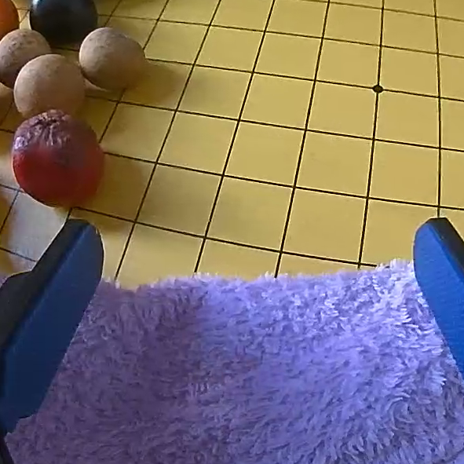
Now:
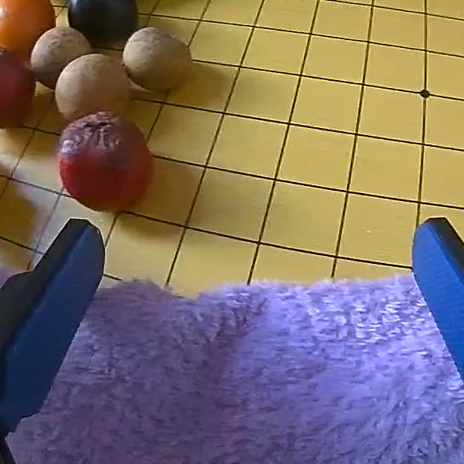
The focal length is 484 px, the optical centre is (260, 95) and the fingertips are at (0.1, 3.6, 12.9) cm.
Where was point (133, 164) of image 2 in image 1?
[84, 161]
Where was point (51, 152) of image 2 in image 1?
[8, 150]
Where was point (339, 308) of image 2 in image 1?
[277, 303]
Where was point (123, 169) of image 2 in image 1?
[74, 166]
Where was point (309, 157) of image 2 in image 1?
[258, 153]
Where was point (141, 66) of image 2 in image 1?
[95, 65]
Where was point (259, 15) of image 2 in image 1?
[216, 14]
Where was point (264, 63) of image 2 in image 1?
[218, 60]
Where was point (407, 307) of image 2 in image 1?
[347, 302]
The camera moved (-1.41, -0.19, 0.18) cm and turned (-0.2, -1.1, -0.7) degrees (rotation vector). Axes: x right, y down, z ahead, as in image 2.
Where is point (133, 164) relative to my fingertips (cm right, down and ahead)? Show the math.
Same point in image 1: (84, 161)
Lens distortion: too large to triangulate
Depth ≈ 13.6 cm
Right of the camera = (x − centre x) × depth / focal length = (133 − 260) × 13.6 / 484 = -3.6 cm
Down from the camera = (y − centre y) × depth / focal length = (164 − 95) × 13.6 / 484 = 1.9 cm
From the fingertips = (right, down, depth) − fingertips = (-3.6, 1.9, 13.6) − (0.1, 3.6, 12.9) = (-3.7, -1.7, 0.7) cm
Between the fingers? maybe
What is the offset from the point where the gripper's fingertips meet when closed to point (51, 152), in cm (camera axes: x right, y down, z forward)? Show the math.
Same point in image 1: (8, 150)
Lens distortion: too large to triangulate
Depth ≈ 16.4 cm
Right of the camera ≈ -7.6 cm
Down from the camera ≈ 2.1 cm
From the fingertips = (right, down, depth) − fingertips = (-7.6, 2.1, 16.4) − (0.1, 3.6, 12.9) = (-7.7, -1.5, 3.5) cm
Between the fingers? no
